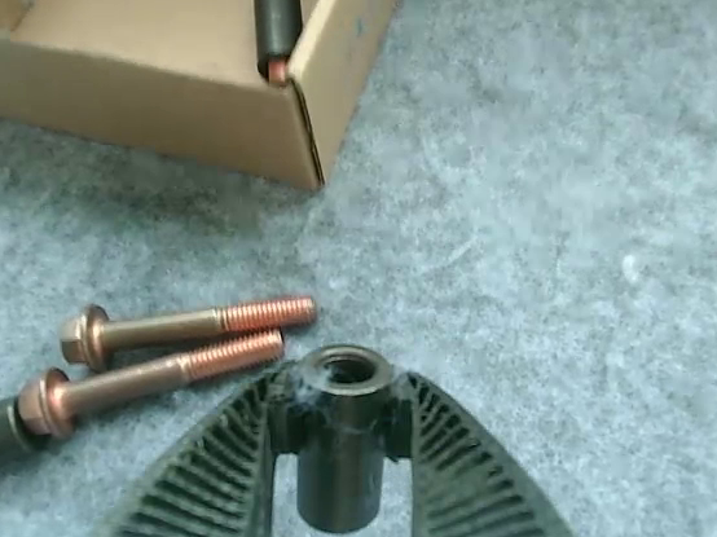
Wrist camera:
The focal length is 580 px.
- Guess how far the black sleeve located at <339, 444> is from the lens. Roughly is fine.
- About 11 centimeters
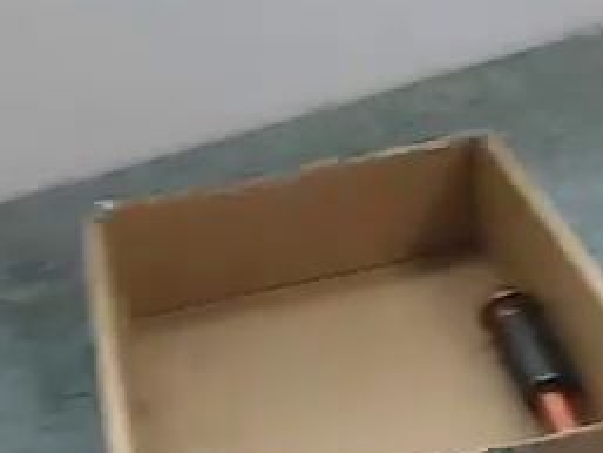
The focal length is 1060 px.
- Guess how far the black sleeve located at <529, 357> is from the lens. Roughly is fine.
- About 34 centimeters
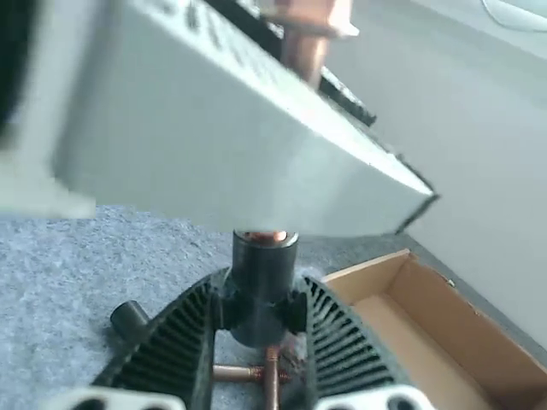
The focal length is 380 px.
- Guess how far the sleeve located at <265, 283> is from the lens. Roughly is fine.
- About 11 centimeters
